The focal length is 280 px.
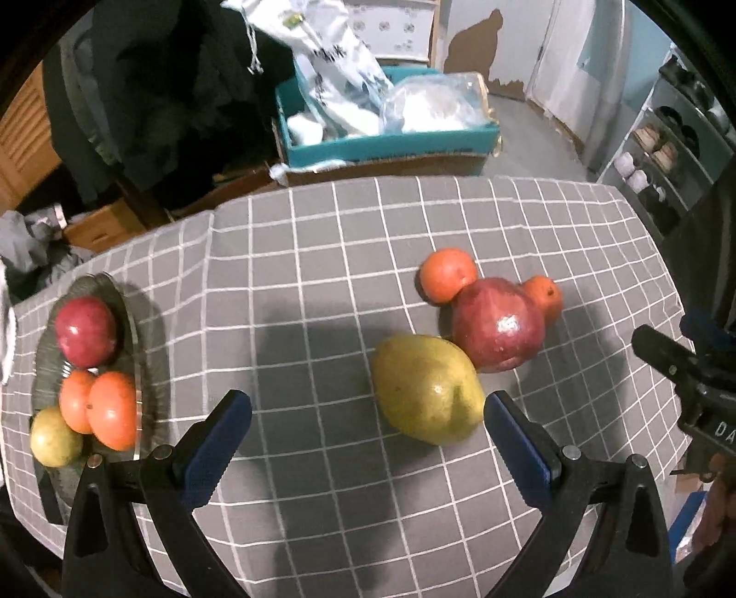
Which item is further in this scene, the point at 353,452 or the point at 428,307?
the point at 428,307

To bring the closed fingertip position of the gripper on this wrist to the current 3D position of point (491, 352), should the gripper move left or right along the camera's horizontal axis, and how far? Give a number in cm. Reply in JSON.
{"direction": "right", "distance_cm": 7.9}

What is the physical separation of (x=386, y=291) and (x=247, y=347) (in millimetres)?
119

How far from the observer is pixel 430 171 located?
419 millimetres

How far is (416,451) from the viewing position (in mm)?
183

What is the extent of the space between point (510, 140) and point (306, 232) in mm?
1204

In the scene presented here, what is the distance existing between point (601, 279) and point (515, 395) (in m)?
0.195

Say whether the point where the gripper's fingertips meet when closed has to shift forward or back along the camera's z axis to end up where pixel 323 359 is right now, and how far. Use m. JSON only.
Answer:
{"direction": "forward", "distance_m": 0.072}

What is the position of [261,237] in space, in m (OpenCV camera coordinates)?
(-0.092, -0.064, 0.233)

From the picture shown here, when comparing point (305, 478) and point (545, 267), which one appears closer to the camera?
point (305, 478)

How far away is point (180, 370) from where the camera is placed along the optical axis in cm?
18.3

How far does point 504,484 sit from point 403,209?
25.3 centimetres

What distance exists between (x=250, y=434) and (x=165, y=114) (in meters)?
0.496

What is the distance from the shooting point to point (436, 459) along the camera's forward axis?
0.591 feet

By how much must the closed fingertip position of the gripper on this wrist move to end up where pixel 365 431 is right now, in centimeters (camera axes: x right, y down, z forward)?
(-0.1, 5.0, 5.5)

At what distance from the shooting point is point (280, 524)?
145 mm

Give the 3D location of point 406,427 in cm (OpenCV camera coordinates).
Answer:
(2.4, 7.0, 15.6)

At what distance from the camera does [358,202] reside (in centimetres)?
24.8

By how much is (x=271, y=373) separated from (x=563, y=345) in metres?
0.259

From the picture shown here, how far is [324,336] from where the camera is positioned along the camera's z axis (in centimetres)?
21.1

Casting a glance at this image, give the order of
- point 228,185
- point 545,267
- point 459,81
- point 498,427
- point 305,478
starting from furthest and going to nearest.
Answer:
point 228,185, point 459,81, point 545,267, point 305,478, point 498,427

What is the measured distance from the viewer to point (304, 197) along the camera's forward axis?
0.801ft

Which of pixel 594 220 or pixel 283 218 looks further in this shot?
pixel 594 220

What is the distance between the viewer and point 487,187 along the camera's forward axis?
0.256m

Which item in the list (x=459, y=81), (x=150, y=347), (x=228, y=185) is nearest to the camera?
(x=150, y=347)

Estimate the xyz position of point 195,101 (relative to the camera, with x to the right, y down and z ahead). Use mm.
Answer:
(-312, -383, 338)

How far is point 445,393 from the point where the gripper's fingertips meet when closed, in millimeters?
48
